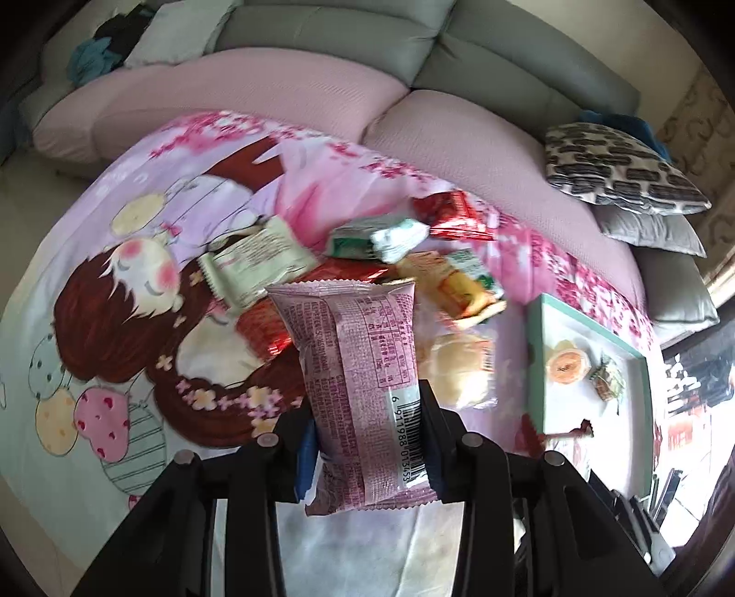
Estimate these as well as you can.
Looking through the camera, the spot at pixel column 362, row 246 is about 0.218 metres away.
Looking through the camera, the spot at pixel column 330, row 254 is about 0.246 metres away.
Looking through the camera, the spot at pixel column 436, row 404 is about 0.096 metres away.
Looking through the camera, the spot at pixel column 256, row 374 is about 0.187 metres away.
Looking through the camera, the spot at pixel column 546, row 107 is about 0.556 metres away.
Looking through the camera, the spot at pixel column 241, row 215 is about 0.233 metres away.
